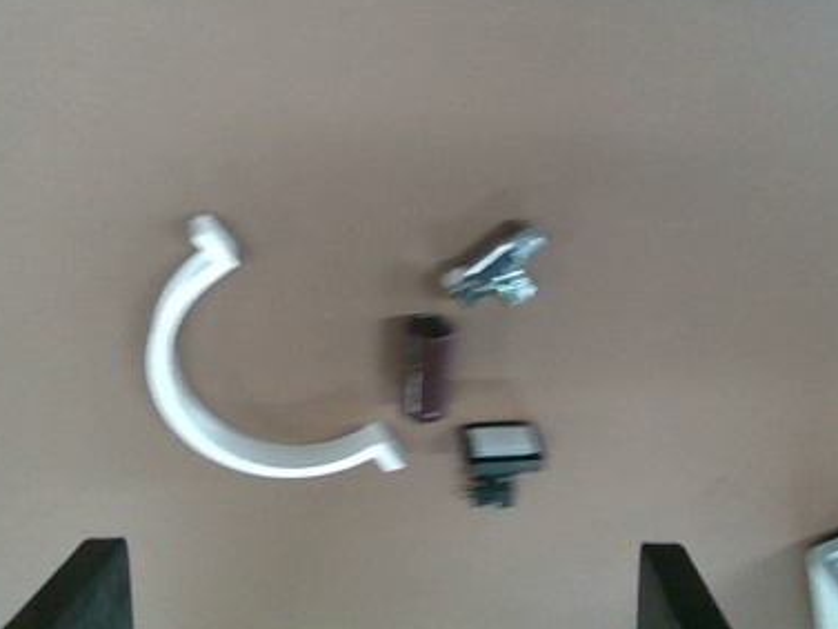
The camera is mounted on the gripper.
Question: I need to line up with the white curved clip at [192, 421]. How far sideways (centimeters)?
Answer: 13.8 centimeters to the left

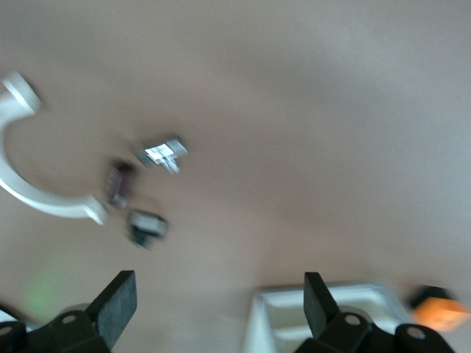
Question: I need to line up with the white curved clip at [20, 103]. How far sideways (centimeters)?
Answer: 23.6 centimeters to the left

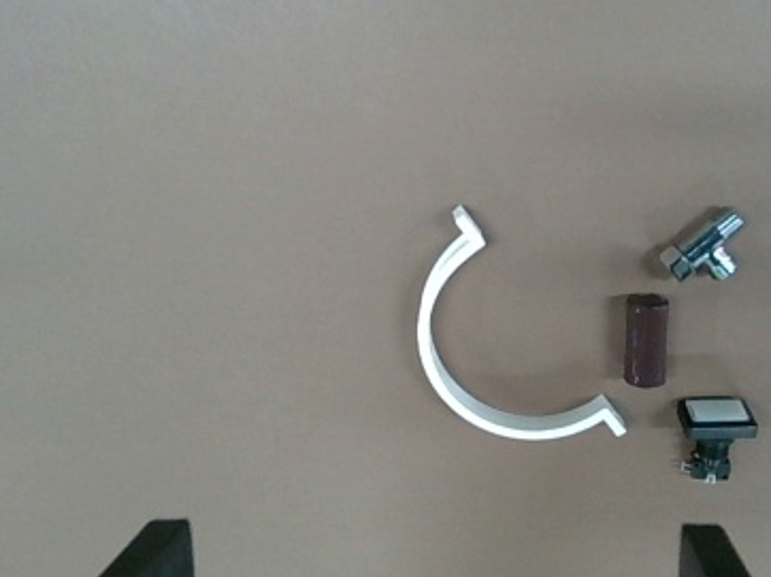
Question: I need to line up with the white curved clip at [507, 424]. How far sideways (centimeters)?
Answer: 2.4 centimeters to the right

